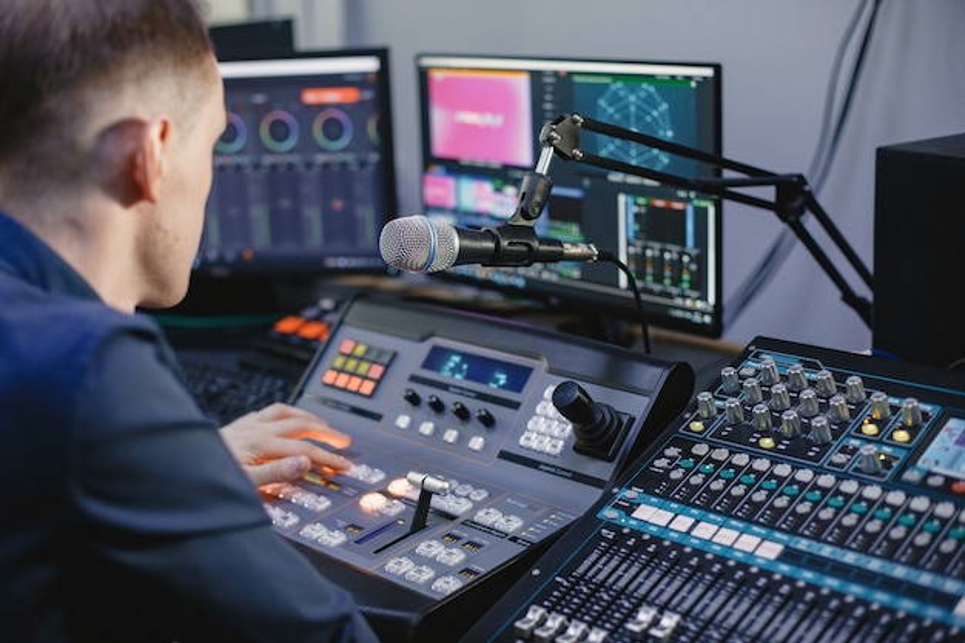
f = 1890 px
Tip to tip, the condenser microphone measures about 0.6 feet.
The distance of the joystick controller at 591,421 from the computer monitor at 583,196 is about 1.6 feet.
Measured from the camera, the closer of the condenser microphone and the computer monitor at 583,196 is the condenser microphone.
